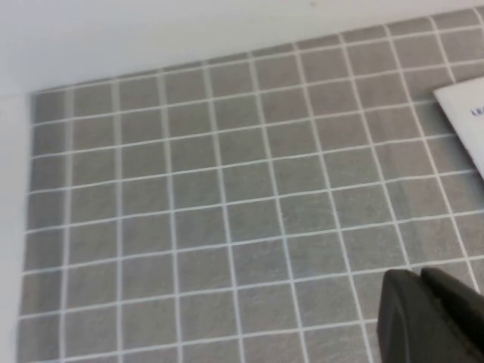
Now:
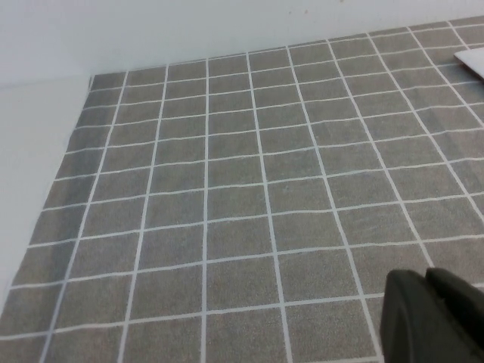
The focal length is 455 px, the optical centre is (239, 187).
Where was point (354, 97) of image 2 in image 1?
[322, 154]
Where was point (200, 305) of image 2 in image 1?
out of view
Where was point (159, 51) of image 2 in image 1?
[104, 67]
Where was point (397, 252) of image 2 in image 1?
out of view
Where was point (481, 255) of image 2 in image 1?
out of view
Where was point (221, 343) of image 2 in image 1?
out of view
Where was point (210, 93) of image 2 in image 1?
[168, 137]
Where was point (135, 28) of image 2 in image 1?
[71, 50]
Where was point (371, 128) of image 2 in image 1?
[338, 210]
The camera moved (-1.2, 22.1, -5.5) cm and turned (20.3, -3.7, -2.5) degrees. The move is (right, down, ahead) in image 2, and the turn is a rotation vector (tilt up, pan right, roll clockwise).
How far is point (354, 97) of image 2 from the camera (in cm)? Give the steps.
Same point in image 1: (322, 154)
Lens distortion: small
Corrected for the turn = (322, 154) rotated by (-20.3, 3.7, 2.5) degrees = (355, 324)
Shift in y = 324 - 97 = 227 px
Pixels from centre = 324 - 187 = 137 px
Depth = (focal length * move down - pixels from centre * move ahead) / shift = (455 * 22.1 - 137 * (-5.5)) / 227 = (10055.5 - (-753.5)) / 227 = 10809 / 227 = 47.6 cm
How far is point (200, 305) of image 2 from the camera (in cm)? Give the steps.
Same point in image 1: out of view, so can't triangulate
Depth ~ 29.8 cm
